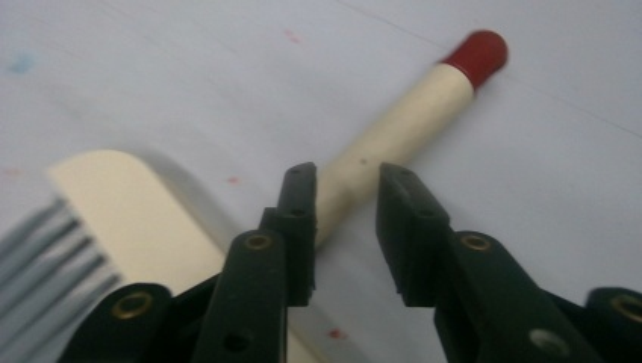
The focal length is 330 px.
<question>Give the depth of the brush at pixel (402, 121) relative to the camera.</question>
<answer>Approximately 0.138 m</answer>
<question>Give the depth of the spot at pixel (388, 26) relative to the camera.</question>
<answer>Approximately 0.171 m</answer>
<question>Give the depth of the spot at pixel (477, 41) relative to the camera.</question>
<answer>Approximately 0.152 m</answer>
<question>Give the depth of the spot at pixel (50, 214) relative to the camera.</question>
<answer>Approximately 0.142 m</answer>
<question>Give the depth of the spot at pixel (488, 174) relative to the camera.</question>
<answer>Approximately 0.144 m</answer>
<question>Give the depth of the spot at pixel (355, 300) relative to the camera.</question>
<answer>Approximately 0.129 m</answer>
